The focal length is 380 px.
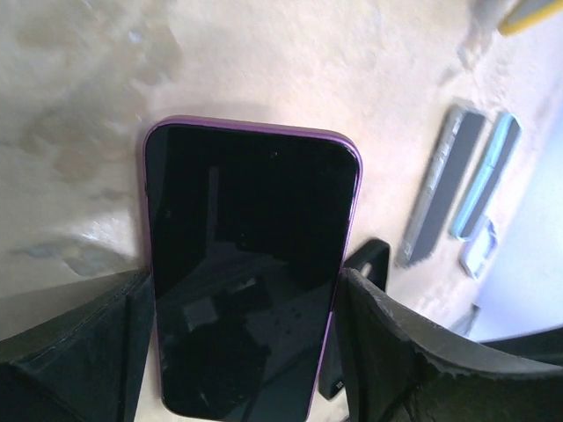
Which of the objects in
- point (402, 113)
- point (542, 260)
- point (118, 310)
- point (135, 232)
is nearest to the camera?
point (118, 310)

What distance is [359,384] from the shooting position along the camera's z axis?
0.12m

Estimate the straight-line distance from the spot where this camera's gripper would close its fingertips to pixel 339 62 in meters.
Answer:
0.12

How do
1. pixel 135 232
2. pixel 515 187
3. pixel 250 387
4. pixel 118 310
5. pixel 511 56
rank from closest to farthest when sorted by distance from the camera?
pixel 118 310 → pixel 135 232 → pixel 250 387 → pixel 511 56 → pixel 515 187

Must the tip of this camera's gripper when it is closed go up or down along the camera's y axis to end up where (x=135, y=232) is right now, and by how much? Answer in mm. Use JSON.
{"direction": "up", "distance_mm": 18}

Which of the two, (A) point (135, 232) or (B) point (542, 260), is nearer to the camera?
(A) point (135, 232)

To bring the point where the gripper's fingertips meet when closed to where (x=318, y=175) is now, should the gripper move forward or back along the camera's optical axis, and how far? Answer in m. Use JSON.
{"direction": "back", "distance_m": 0.020}

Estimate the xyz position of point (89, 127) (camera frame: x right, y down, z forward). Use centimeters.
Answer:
(-5.9, -2.5, 11.2)

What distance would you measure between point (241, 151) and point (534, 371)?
97mm

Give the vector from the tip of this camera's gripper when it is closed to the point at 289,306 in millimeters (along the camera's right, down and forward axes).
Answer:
(17, 11, 2)

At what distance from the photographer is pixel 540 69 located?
486 millimetres

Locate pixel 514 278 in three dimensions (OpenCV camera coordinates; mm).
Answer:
(481, 140, 794)

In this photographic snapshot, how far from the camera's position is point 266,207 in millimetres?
131

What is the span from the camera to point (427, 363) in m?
0.07

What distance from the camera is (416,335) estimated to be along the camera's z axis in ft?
0.27

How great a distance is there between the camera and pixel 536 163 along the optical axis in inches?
28.76

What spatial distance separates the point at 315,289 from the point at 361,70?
12.3cm

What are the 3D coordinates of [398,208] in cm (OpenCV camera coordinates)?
(9.5, -0.2, 31.2)

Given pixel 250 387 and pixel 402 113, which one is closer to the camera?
pixel 250 387

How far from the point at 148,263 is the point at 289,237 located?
57mm

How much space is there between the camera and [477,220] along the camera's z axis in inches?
19.02

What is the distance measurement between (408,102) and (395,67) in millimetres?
36

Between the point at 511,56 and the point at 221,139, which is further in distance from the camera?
the point at 511,56

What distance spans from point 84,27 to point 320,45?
0.344 feet

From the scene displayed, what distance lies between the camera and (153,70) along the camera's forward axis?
12.0 centimetres

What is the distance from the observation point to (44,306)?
0.12 metres

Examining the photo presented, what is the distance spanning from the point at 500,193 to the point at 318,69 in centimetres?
52.0
